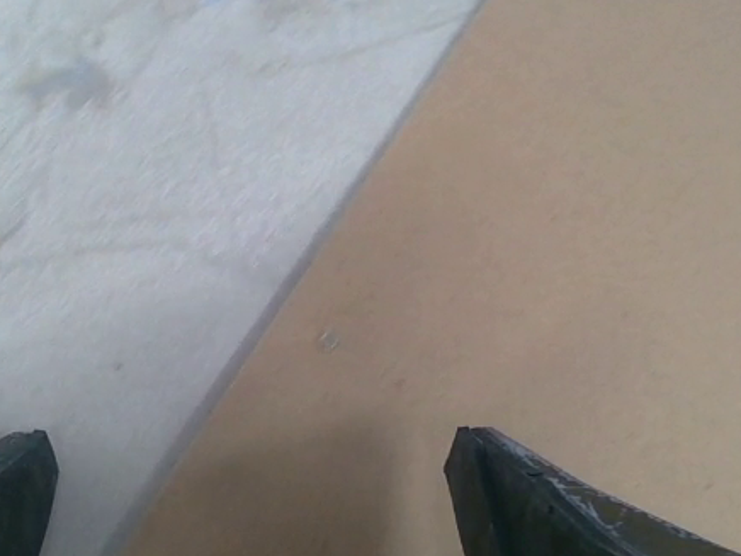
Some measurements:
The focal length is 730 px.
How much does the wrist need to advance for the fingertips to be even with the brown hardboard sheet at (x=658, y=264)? 7.8 cm
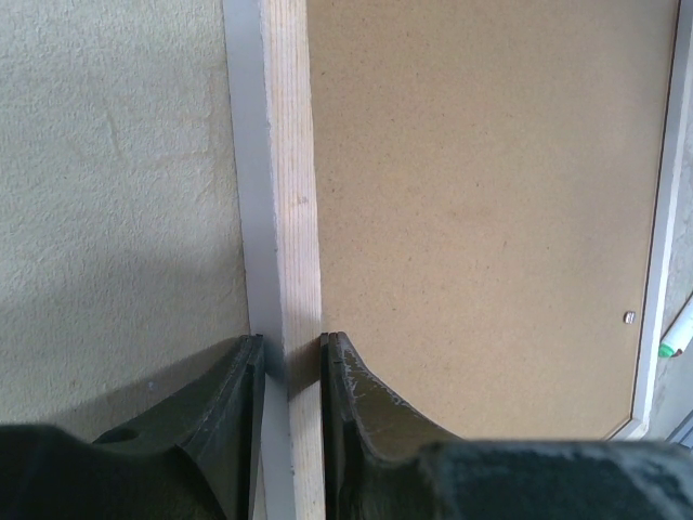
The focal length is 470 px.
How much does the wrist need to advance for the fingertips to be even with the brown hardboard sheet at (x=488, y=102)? 10.7 cm
